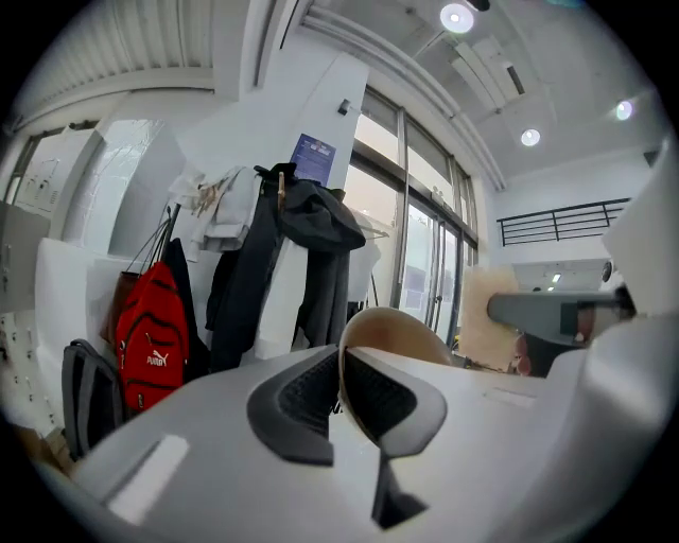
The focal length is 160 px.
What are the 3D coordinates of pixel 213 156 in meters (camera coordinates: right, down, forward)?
(-0.805, -0.728, 0.757)

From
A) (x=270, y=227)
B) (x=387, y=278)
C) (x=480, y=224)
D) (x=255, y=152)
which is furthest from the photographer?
(x=480, y=224)

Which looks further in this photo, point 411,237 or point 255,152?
point 411,237

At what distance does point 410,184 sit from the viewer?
1.992m

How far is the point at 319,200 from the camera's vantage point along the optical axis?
1.808ft

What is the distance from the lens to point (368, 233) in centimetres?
86.4

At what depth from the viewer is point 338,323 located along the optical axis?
2.113ft

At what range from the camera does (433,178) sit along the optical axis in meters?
2.498

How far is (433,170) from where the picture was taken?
2.553 metres

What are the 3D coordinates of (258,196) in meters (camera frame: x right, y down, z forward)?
(-0.360, -0.324, 0.651)

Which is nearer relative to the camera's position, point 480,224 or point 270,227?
point 270,227

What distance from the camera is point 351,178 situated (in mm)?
1715

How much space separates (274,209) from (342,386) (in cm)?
61.2

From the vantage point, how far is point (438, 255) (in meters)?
2.270

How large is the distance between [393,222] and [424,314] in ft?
4.560

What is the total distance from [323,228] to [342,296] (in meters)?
0.296

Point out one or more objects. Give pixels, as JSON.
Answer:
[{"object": "bowl", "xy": [395, 331]}]

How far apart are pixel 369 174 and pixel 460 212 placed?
2.414 metres
